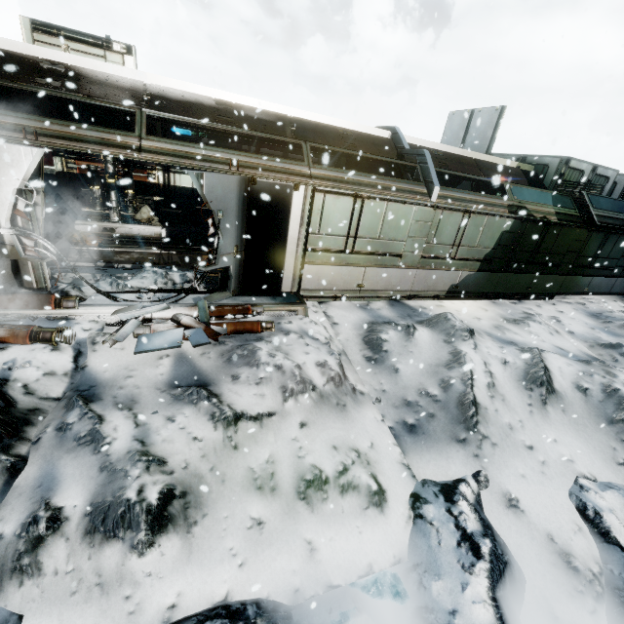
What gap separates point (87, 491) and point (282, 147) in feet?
41.6

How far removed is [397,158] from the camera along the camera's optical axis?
9805 mm

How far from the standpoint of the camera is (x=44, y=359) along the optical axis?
487 cm

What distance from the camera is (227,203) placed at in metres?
6.37

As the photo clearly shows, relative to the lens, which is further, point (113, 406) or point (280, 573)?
point (113, 406)

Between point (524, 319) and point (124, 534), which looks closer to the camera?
point (124, 534)

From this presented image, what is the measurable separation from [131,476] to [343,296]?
6534 mm

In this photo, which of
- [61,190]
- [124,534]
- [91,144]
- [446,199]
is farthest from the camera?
[61,190]

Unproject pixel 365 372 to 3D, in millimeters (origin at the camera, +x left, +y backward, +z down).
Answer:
(-1136, -6672, 1303)

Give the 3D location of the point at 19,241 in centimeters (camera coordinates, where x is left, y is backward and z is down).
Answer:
(535, -570, -129)

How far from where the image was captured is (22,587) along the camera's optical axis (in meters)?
2.98

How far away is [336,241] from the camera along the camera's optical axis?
799cm

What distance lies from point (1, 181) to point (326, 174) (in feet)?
20.0

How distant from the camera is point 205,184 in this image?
5.73 meters

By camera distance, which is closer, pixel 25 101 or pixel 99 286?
pixel 99 286

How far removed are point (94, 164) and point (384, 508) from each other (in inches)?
593

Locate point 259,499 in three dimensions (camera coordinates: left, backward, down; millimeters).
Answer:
(672, -4020, 2418)

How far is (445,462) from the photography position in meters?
5.23

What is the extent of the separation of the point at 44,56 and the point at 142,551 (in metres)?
9.89

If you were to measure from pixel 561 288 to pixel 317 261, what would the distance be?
34.7 feet

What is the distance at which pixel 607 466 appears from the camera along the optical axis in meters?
5.76

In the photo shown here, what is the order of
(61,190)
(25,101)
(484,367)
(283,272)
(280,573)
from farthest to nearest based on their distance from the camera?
(61,190)
(25,101)
(283,272)
(484,367)
(280,573)

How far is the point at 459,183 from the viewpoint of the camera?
16.5 m
